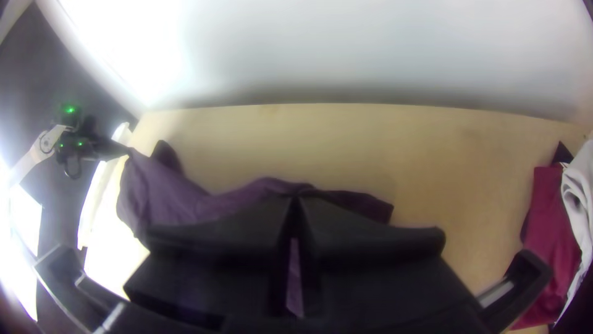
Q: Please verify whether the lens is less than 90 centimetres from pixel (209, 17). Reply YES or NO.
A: YES
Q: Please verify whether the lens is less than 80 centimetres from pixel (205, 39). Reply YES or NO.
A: YES
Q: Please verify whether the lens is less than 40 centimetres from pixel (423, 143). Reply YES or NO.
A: YES
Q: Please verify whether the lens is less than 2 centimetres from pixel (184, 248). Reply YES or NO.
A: NO
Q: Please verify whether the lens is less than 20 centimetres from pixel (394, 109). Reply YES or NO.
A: NO
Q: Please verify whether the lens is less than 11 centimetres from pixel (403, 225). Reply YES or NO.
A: NO
